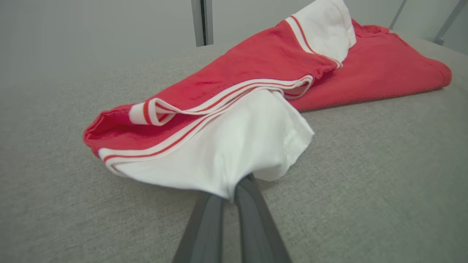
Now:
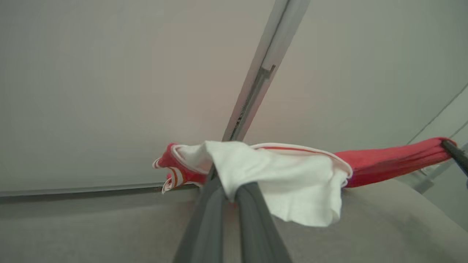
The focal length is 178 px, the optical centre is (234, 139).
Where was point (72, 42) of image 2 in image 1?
out of view
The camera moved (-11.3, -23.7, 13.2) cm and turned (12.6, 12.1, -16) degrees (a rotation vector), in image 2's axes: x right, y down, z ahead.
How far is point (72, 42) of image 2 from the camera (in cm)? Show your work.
In image 1: out of view, so can't triangulate
Depth by eye ≈ 26.3 cm
